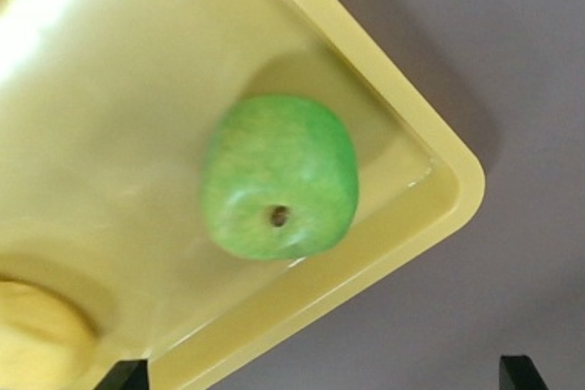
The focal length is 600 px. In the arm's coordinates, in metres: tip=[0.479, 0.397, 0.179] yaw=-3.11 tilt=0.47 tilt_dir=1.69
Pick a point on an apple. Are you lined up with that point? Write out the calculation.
Apple: at (280, 165)
Going straight down, the gripper lands at: (323, 80)
Gap right in the picture ≈ -0.020 m
Gap up in the picture ≈ -0.011 m
Picture right, in the arm's axes = (cos(yaw), sin(yaw)) = (cos(-3.11), sin(-3.11)) = (-1.000, -0.032)
Picture up, in the arm's axes = (-sin(yaw), cos(yaw)) = (0.032, -1.000)
Move = gap right * picture right + gap up * picture up = -0.020 * (-1.000, -0.032) + (-0.011) * (0.032, -1.000) = (0.020, 0.012) m
New position = tip + move = (0.479, 0.397) + (0.020, 0.012) = (0.499, 0.409) m
Length of the move = sqrt(0.020^2 + 0.012^2) = 0.023 m
Lined up (within 0.02 m)? 0.023 >= 0.02, so no
